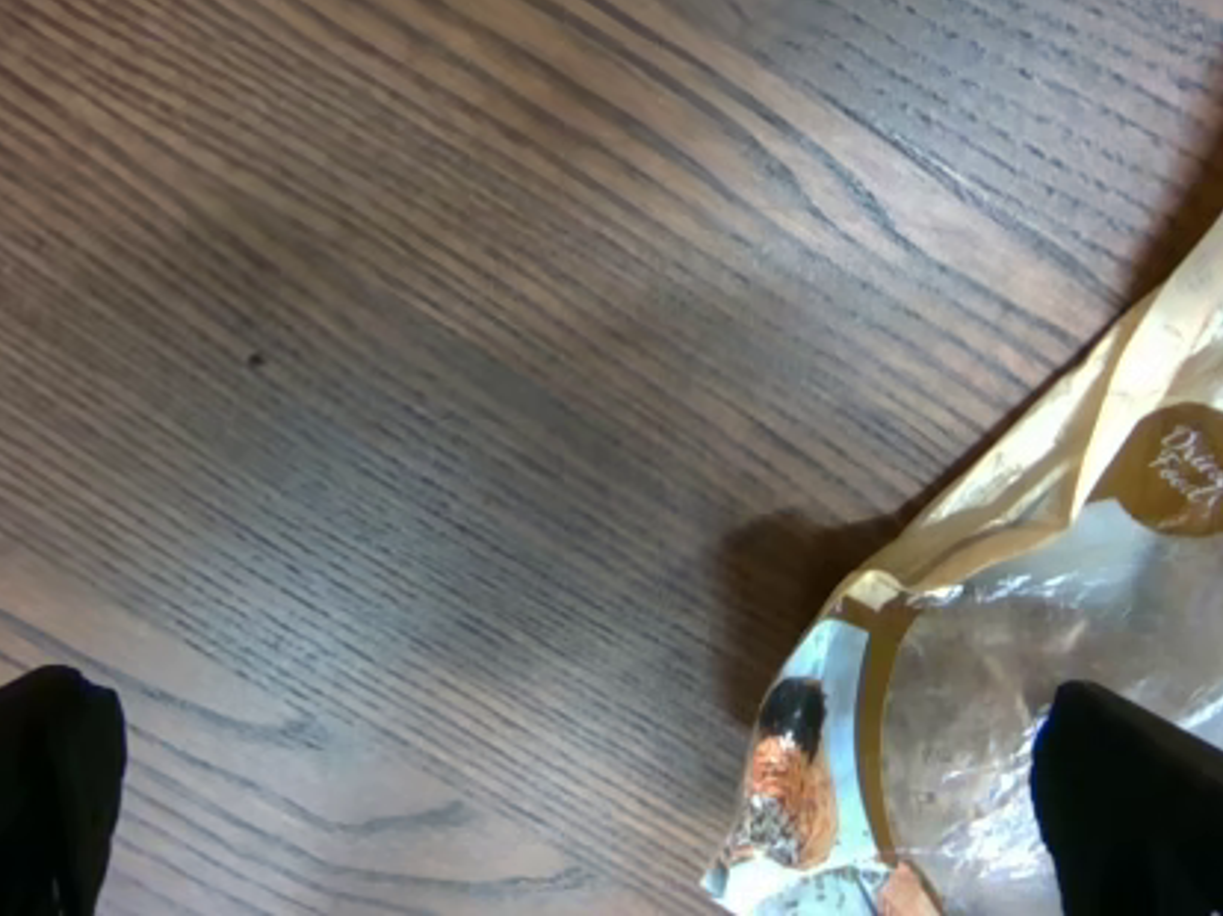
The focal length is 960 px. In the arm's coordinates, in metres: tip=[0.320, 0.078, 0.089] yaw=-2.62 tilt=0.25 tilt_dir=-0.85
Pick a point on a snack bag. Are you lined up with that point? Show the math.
Snack bag: at (1218, 545)
Spot straight below the gripper: (589, 451)
Error right in the picture ≈ 0.107 m
Error up in the picture ≈ -0.005 m
Picture right, in the arm's axes = (cos(yaw), sin(yaw)) = (cos(-2.62), sin(-2.62)) = (-0.867, -0.498)
Picture up, in the arm's axes = (-sin(yaw), cos(yaw)) = (0.498, -0.867)
Move = error right * picture right + error up * picture up = 0.107 * (-0.867, -0.498) + (-0.005) * (0.498, -0.867) = (-0.095, -0.049) m
Target = tip + move = (0.320, 0.078) + (-0.095, -0.049) = (0.225, 0.029) m
Distance to move = sqrt((-0.095)^2 + (-0.049)^2) = 0.107 m
Lined up (within 0.02 m)? 0.107 >= 0.02, so no
